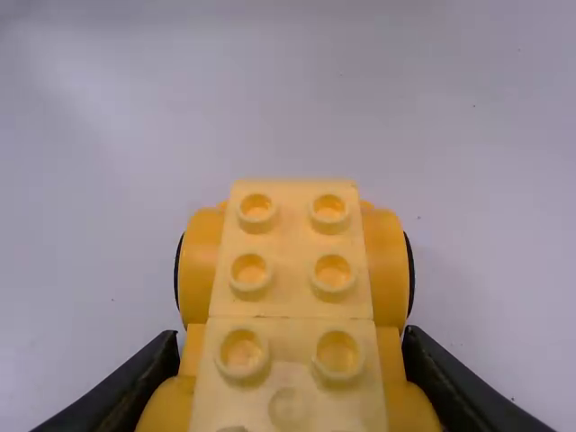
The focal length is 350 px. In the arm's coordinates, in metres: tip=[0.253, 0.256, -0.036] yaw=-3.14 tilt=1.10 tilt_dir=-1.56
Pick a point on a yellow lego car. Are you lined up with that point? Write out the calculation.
Yellow lego car: at (290, 292)
Where the gripper would land if lowered vertically: (291, 349)
Gap right in the image ≈ 0.001 m
Gap up in the image ≈ 0.000 m
Image right, in the arm's axes = (cos(yaw), sin(yaw)) = (cos(-3.14), sin(-3.14)) = (-1.000, -0.002)
Image up, in the arm's axes = (-sin(yaw), cos(yaw)) = (0.002, -1.000)
Move = gap right * image right + gap up * image up = 0.001 * (-1.000, -0.002) + 0.000 * (0.002, -1.000) = (-0.001, 0.000) m
New position = tip + move = (0.253, 0.256) + (-0.001, 0.000) = (0.252, 0.256) m
Length of the move = sqrt((-0.001)^2 + 0.000^2) = 0.001 m
Lined up (within 0.02 m)? 0.001 < 0.02, so yes
